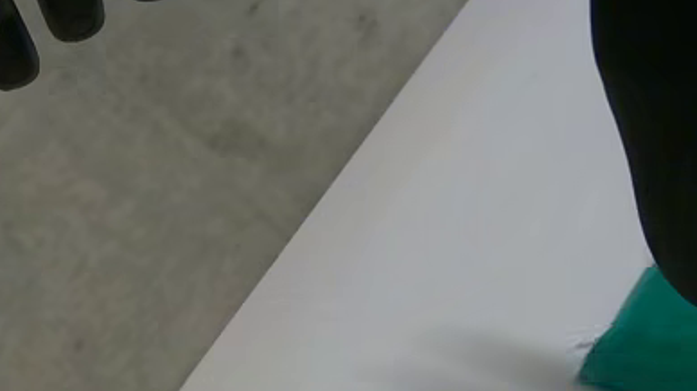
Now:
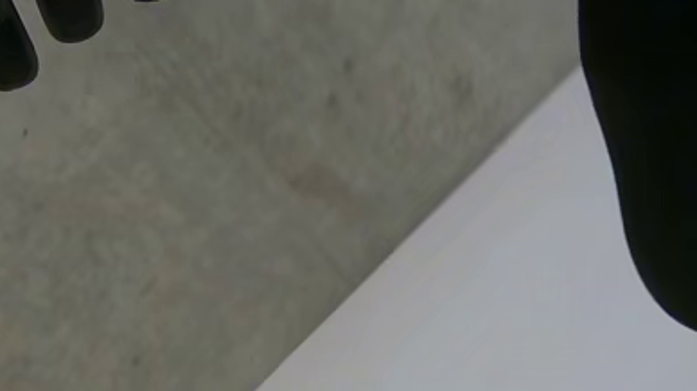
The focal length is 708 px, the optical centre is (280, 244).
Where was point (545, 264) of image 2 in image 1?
[464, 179]
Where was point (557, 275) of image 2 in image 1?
[477, 187]
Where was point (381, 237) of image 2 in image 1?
[308, 184]
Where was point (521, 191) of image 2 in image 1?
[436, 114]
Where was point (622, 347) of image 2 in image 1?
[543, 242]
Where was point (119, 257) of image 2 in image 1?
[43, 242]
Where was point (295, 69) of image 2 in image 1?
[195, 24]
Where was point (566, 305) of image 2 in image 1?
[488, 214]
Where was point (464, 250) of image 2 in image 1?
[388, 181]
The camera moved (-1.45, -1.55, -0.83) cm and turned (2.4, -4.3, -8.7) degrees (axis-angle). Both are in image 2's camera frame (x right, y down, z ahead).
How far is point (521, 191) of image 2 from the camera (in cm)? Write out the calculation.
Same point in image 1: (436, 114)
Lens distortion: small
With the camera's turn undone = (436, 114) rotated by (-2.4, 4.3, 8.7) degrees = (507, 171)
Parallax in y = 171 − 191 = -20 px
Pixels from centre = 171 − 244 = -73 px
Depth = (focal length × move down − pixels from centre × move ahead) / parallax = (708 × (-1.55) − (-73) × (-0.83)) / (-20) = (-1097.4 − 60.59) / (-20) = -1157.99 / (-20) = 57.9 cm
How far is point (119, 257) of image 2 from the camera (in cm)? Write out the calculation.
Same point in image 1: (43, 242)
Lens distortion: small
With the camera's turn undone = (43, 242) rotated by (-2.4, 4.3, 8.7) degrees = (101, 240)
Parallax in x = 101 − 119 = -18 px
Pixels from centre = 101 − 280 = -179 px
Depth = (focal length × move right − pixels from centre × move ahead) / parallax = (708 × (-1.45) − (-179) × (-0.83)) / (-18) = (-1026.6 − 148.57) / (-18) = -1175.17 / (-18) = 65.3 cm
